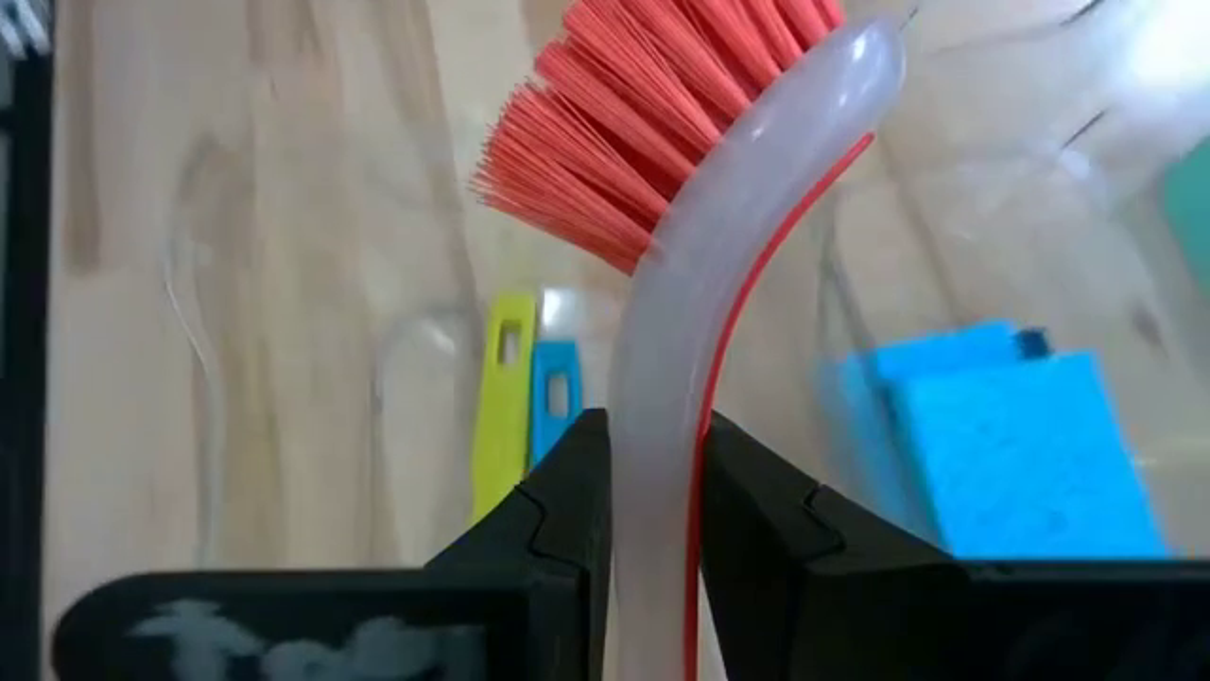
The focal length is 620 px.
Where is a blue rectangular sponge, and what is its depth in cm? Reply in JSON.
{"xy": [1010, 426], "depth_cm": 18.4}
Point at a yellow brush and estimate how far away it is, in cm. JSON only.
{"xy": [501, 419], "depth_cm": 24.1}
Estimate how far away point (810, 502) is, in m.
0.07
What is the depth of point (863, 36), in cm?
8.6
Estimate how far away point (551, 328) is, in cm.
25.6
